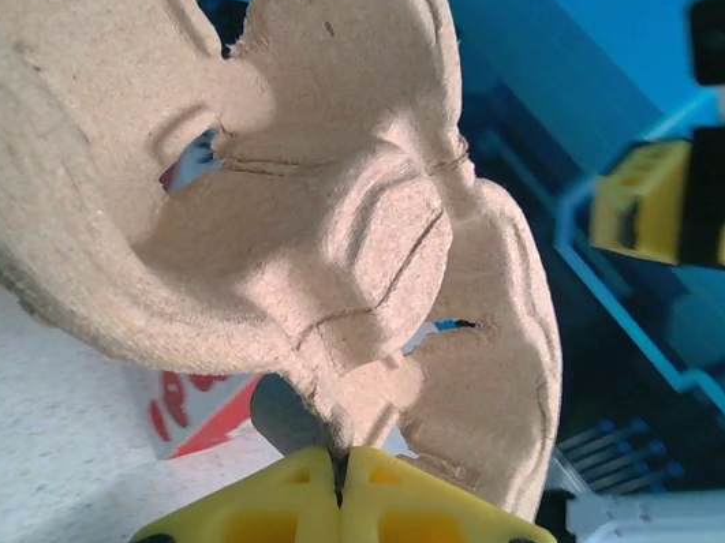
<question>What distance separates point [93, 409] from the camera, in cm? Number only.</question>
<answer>44.7</answer>
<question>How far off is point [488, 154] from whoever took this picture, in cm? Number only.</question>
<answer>79.9</answer>
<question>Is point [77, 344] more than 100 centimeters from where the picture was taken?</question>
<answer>no</answer>
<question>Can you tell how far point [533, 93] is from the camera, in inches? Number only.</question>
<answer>29.2</answer>
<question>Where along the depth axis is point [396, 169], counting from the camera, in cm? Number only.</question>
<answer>10.1</answer>
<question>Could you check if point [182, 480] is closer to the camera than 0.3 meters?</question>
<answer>no</answer>
